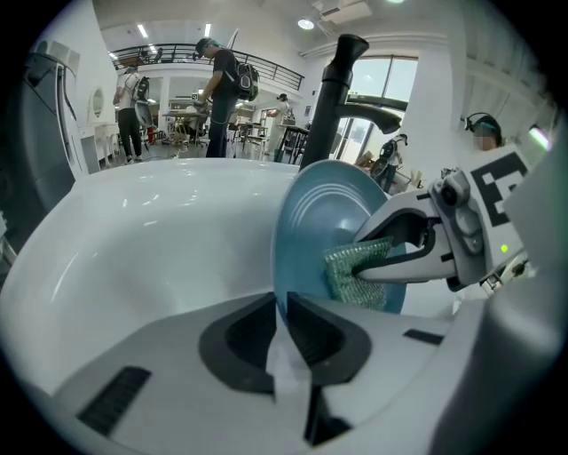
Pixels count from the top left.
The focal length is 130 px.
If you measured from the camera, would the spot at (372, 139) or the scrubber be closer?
the scrubber
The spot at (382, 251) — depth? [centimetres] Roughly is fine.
12 centimetres
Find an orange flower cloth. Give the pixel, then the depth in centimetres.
no orange flower cloth in view
